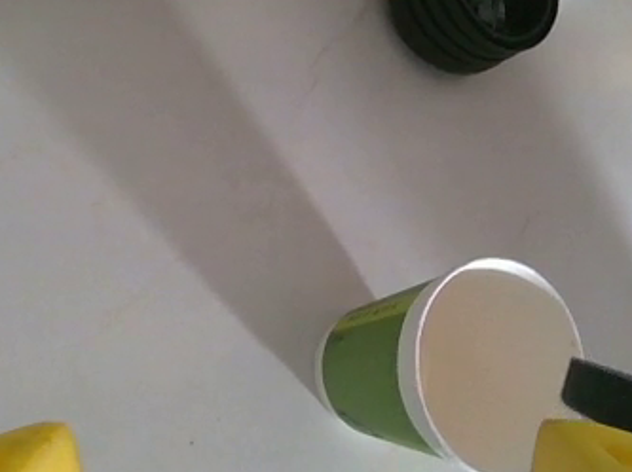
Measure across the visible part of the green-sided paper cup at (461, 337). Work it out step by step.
Actual size ≈ 8.1 cm
Endpoints: (419, 449), (491, 259)
Size in pixels = √((491 − 419)² + (449 − 259)²) = 203 px
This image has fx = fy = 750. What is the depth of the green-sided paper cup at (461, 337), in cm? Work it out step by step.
Depth = focal length × actual size / size in pixels = 750 × 8.1 / 203 = 29.9 cm
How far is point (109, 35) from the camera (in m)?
0.375
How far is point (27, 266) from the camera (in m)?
0.333
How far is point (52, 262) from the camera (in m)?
0.338
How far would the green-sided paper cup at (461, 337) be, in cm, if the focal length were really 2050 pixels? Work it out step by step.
Depth = focal length × actual size / size in pixels = 2050 × 8.1 / 203 = 81.8 cm
